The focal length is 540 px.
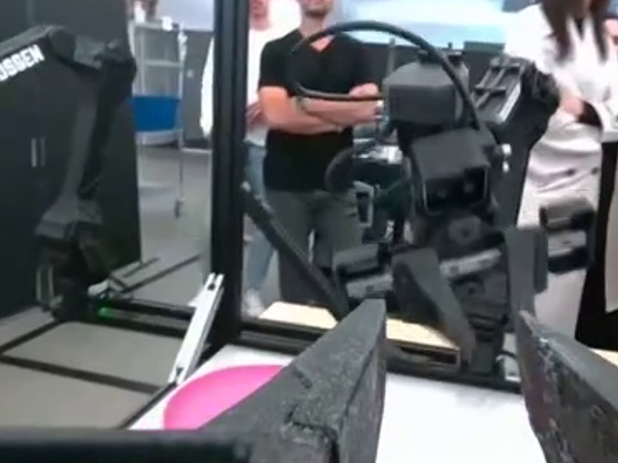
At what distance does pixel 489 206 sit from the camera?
1.161ft

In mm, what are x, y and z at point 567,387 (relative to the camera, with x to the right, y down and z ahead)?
(38, 23, 74)

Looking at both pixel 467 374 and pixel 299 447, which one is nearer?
pixel 299 447

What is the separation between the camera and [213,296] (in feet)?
2.56

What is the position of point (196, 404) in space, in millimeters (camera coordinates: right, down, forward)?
(-123, 195, 634)

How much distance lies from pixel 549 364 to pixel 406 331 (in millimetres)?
783

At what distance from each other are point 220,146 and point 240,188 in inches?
2.39

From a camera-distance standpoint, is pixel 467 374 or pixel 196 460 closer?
pixel 196 460

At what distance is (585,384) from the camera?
0.222 feet

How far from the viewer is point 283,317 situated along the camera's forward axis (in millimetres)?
894

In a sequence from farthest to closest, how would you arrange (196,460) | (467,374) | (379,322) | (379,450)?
(467,374) > (379,450) > (379,322) > (196,460)

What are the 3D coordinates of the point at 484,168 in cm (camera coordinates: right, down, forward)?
(11.5, -4.1, 34.1)

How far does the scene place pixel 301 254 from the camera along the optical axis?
0.76m

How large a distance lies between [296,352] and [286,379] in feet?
2.39

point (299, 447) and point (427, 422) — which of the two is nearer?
point (299, 447)

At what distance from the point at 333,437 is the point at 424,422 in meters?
0.61

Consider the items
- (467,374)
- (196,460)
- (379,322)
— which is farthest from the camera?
(467,374)

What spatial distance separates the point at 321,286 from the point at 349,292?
0.38 meters

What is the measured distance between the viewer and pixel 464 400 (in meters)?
0.67

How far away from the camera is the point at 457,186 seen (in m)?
0.35

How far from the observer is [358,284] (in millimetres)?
374

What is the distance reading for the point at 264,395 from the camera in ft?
0.23

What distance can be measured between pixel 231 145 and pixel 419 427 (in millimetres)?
429
